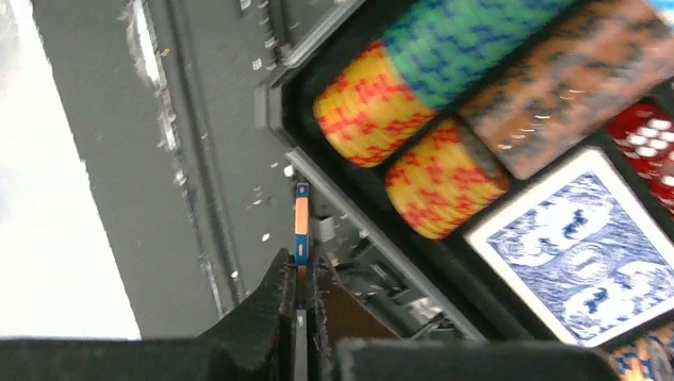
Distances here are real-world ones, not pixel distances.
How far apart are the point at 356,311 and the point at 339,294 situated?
10mm

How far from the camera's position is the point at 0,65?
230 mm

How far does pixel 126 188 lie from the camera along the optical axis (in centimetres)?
25.1

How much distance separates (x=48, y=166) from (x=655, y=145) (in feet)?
0.985

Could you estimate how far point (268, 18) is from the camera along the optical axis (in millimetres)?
213

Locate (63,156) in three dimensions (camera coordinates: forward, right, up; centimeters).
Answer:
(24.7, -15.4, 1.9)

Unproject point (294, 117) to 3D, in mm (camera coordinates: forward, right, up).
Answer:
(187, -18, 30)

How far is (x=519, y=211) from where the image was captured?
8.37 inches

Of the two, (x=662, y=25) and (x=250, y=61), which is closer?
(x=662, y=25)

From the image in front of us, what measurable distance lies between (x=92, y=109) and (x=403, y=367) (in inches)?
9.82

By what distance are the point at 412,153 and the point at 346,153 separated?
0.031 meters

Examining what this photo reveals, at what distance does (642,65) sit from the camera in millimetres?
168

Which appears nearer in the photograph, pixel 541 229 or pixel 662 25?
pixel 662 25

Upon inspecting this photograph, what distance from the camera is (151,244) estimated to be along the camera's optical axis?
0.264 metres

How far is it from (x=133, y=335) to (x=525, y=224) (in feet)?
0.809

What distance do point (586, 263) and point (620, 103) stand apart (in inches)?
3.13

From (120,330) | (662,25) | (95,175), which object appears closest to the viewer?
(662,25)

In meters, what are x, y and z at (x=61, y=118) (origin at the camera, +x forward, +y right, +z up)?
(0.238, -0.149, 0.039)

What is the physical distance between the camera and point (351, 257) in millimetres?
260

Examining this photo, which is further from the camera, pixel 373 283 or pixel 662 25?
pixel 373 283

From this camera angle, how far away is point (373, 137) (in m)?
0.185

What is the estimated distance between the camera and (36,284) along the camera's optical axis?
28.4 centimetres

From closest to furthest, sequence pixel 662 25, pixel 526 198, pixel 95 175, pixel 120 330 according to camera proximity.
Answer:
1. pixel 662 25
2. pixel 526 198
3. pixel 95 175
4. pixel 120 330
